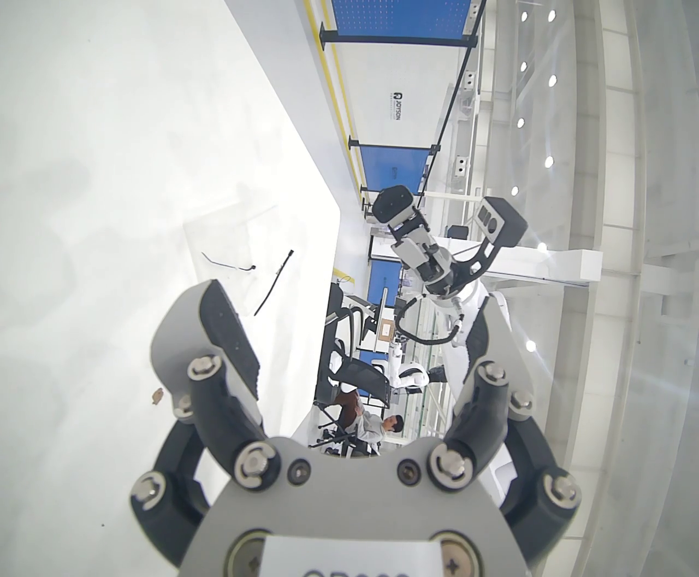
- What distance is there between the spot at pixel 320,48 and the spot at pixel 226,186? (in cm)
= 238.6
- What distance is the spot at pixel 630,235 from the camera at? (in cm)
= 343.3
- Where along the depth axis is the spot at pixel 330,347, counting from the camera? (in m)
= 1.495
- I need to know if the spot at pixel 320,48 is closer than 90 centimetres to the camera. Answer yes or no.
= No.
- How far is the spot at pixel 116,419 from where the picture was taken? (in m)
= 0.179
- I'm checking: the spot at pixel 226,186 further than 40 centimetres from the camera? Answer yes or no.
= No.
